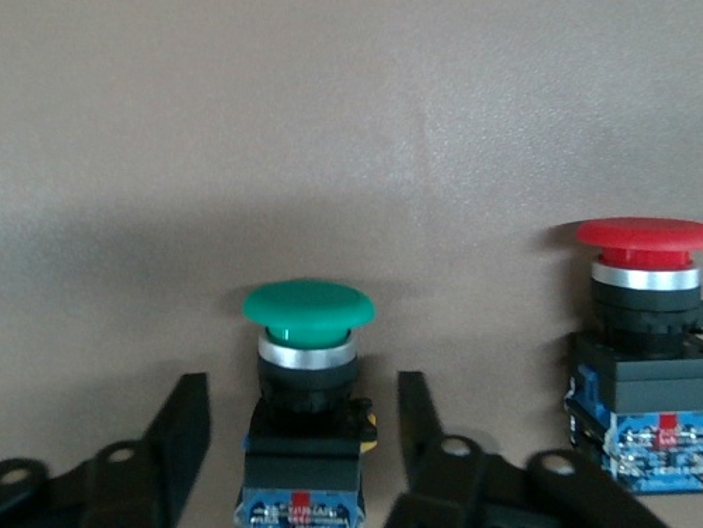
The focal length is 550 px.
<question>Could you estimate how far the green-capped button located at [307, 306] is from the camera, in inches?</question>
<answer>6.1 inches</answer>
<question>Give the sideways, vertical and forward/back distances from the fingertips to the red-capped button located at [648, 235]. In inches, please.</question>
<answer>right by 3.9 inches, up by 2.0 inches, back by 0.1 inches</answer>
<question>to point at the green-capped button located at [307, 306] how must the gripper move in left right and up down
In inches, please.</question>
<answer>right by 0.1 inches, up by 1.2 inches</answer>
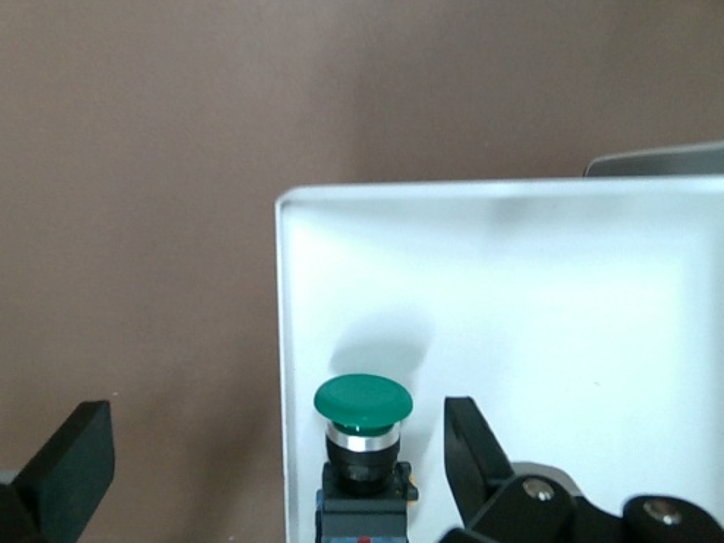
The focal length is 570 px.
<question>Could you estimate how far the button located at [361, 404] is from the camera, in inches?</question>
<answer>8.2 inches</answer>
